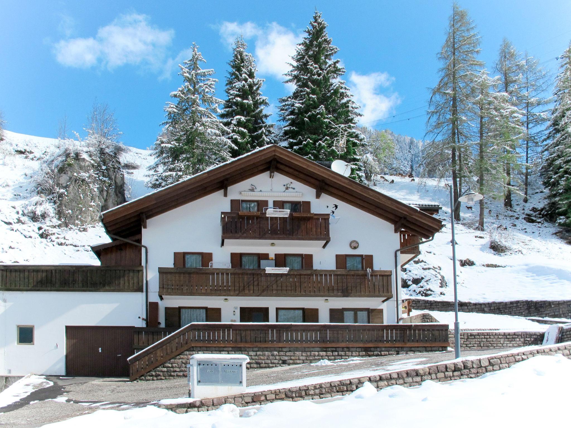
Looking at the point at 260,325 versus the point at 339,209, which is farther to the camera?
the point at 339,209

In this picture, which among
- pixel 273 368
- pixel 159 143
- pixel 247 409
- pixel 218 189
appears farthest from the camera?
pixel 159 143

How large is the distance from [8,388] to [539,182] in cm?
5266

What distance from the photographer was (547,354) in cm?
1345

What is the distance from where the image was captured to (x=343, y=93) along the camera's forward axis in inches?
1591

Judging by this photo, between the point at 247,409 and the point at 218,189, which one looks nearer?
the point at 247,409

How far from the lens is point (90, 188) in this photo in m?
39.2

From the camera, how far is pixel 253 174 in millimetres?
23719

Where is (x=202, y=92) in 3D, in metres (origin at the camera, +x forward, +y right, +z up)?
(36.97, -5.78, 8.50)

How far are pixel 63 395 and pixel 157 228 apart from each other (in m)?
8.37

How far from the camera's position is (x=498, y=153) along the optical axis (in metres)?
45.5

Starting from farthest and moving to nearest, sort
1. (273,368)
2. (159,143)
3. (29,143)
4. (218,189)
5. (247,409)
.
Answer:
(29,143) → (159,143) → (218,189) → (273,368) → (247,409)

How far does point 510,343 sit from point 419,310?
33.4ft

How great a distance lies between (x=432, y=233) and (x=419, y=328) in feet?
16.4

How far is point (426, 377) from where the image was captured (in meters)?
12.3

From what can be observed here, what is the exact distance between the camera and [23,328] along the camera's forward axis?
2119 centimetres

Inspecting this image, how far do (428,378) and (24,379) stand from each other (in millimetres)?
15199

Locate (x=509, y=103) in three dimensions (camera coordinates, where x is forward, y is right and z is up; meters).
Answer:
(53.56, 22.60, 11.19)

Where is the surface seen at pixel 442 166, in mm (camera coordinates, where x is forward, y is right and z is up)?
(46844, 13854, 4199)

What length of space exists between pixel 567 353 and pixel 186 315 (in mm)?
14285

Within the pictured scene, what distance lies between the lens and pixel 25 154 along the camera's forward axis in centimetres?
4784

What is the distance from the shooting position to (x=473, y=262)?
37.8 m
